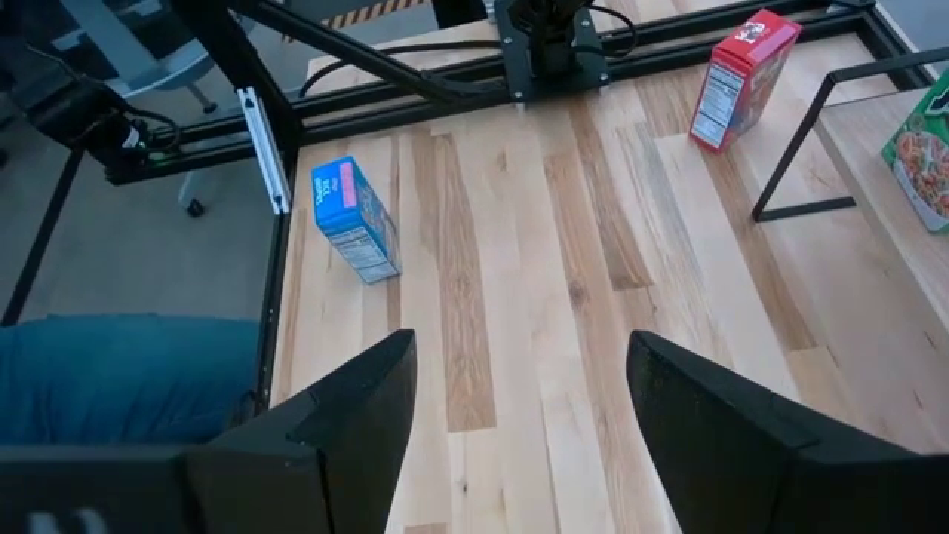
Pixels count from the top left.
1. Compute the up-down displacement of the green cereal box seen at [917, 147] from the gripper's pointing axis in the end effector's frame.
0.023m up
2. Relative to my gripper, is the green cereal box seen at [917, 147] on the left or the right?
right
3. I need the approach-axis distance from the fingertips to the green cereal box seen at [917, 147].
roughly 0.219m
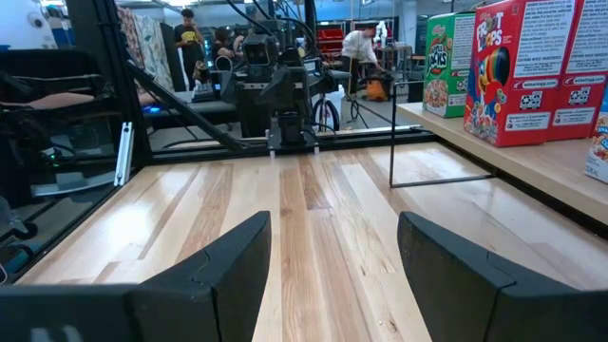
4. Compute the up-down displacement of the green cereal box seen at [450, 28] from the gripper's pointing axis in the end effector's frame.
0.089m up
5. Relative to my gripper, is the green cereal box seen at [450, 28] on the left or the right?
right
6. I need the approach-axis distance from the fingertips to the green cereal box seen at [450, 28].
roughly 0.303m
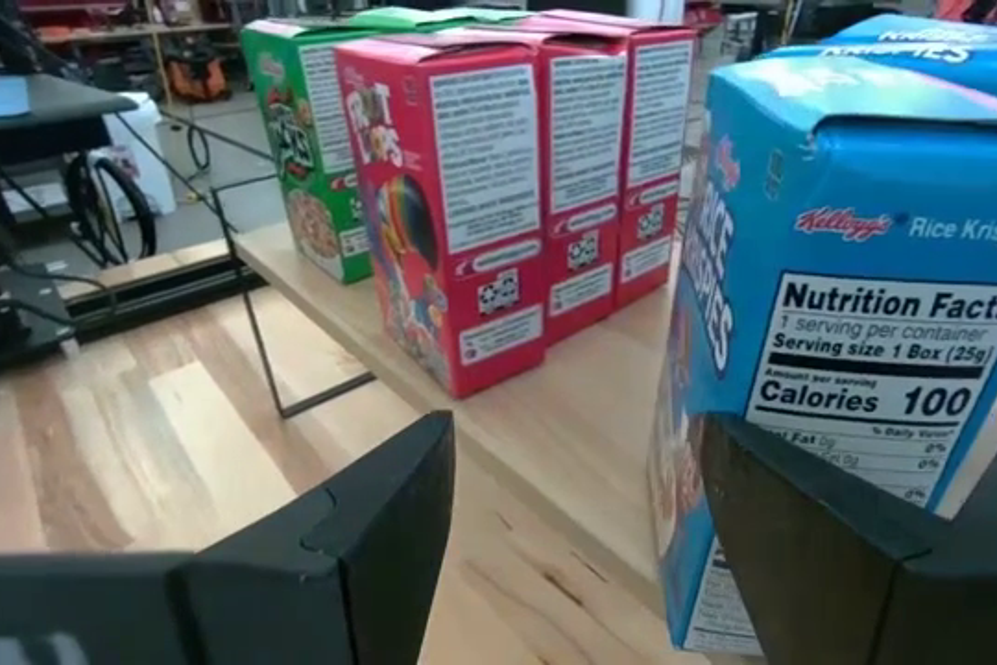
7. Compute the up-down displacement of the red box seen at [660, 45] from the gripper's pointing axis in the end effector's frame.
0.081m up
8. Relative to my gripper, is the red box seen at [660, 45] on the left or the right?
right
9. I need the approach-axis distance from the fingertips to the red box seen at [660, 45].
roughly 0.168m
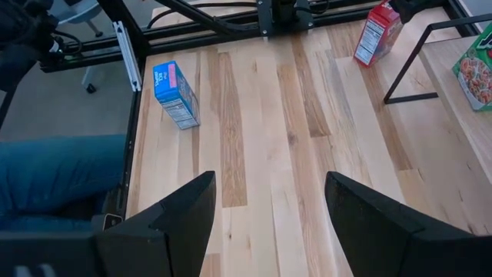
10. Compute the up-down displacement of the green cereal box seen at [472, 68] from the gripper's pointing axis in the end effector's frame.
0.033m up
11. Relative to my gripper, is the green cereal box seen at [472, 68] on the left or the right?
right
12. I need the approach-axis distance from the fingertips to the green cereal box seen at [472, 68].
roughly 0.219m
